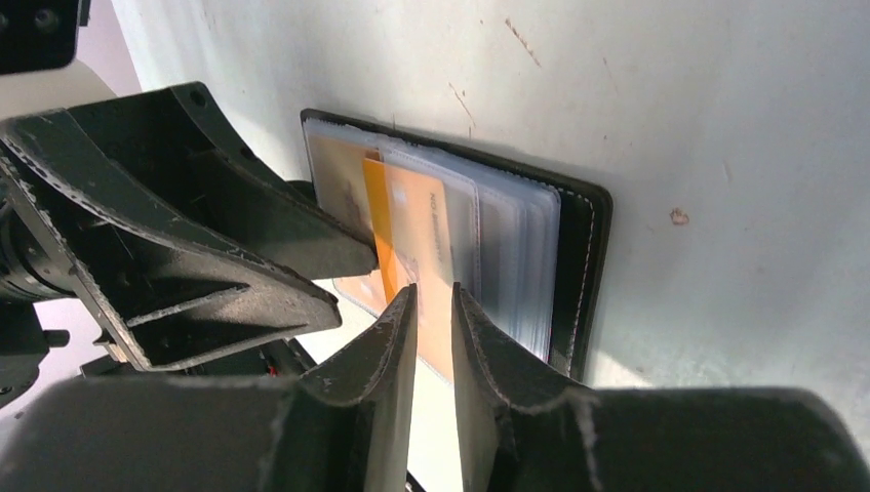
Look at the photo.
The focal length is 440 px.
Operator: I'm aiming for the black card holder at (x=587, y=202): left or right from here?
Robot: Right.
